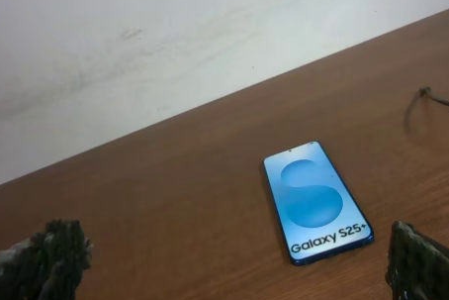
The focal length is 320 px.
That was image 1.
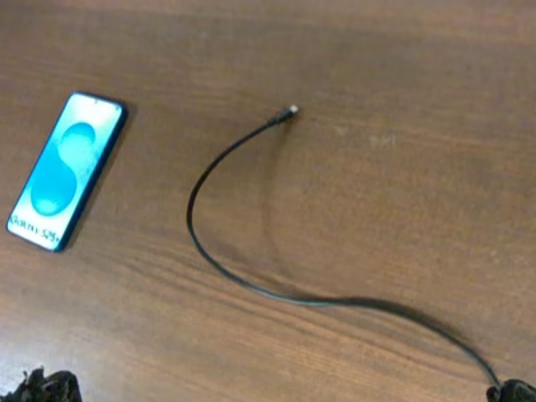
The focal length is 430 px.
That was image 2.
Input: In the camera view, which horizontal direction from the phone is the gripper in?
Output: right
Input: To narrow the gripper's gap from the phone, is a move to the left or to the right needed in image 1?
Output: right
